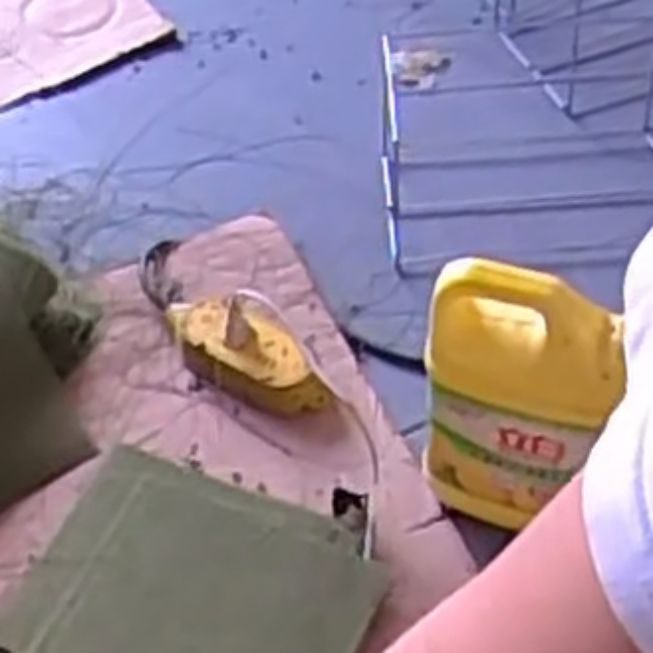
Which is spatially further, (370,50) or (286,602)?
(370,50)

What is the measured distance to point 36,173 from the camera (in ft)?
4.010

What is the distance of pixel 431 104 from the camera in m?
1.254

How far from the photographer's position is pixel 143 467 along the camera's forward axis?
1010mm

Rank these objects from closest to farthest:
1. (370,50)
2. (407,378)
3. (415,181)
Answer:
(407,378) < (415,181) < (370,50)

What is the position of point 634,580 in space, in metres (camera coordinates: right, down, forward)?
(0.065, 0.053, 0.305)

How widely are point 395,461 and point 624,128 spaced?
0.399 meters

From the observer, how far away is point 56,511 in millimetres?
999

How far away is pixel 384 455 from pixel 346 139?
337 mm

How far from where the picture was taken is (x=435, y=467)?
955 mm

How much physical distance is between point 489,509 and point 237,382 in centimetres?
21.6

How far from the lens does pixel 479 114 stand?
4.083ft

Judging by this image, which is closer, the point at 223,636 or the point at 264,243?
the point at 223,636

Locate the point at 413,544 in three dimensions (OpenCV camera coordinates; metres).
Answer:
(0.059, 0.148, 0.980)

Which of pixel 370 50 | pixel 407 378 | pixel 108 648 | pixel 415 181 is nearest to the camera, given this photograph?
pixel 108 648

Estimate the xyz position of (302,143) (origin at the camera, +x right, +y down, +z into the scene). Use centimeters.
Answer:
(-2.1, -16.2, 125.0)

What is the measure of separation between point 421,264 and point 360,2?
1.216ft

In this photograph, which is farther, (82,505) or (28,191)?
(28,191)

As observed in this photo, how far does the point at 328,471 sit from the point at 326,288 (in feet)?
0.583

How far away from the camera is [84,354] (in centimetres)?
109.1

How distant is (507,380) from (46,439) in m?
0.367

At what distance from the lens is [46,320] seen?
3.560 ft

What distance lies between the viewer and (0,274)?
3.499 ft
